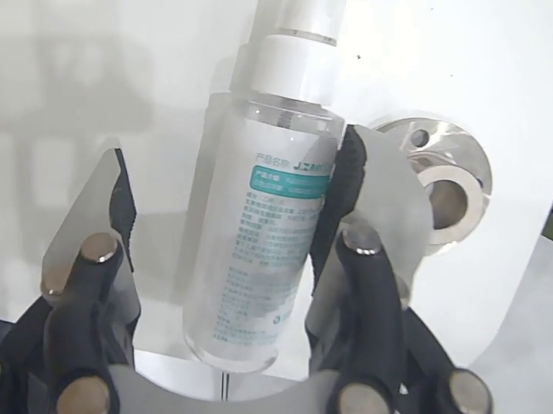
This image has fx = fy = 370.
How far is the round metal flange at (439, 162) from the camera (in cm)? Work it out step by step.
True span ≈ 4.9 cm
Edges: (421, 117), (468, 233)
Apparent span = √((468 − 421)² + (233 − 117)²) = 125 px
Depth = focal length × true span ÷ apparent span = 370 × 4.9 ÷ 125 = 14.5 cm
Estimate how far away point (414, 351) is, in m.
0.071
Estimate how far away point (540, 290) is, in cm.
79.9
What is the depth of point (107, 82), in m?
0.147
